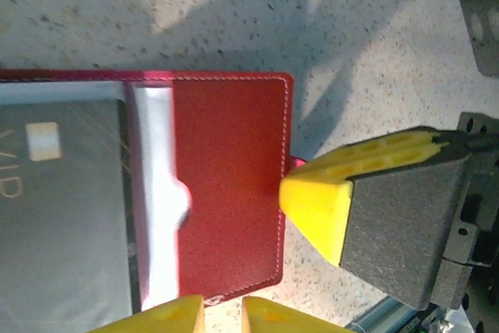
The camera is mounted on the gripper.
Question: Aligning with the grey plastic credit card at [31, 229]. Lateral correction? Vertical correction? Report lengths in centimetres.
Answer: left: 5.8cm and up: 1.0cm

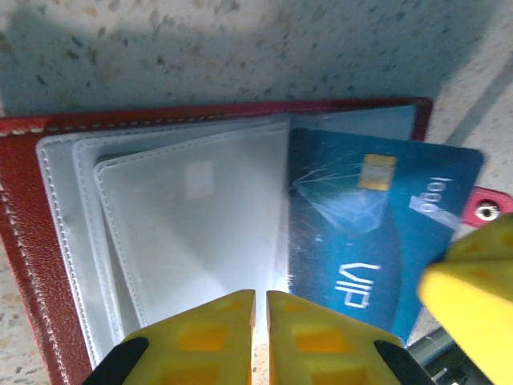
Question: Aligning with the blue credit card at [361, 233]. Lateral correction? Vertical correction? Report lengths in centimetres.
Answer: right: 3.4cm and up: 1.3cm

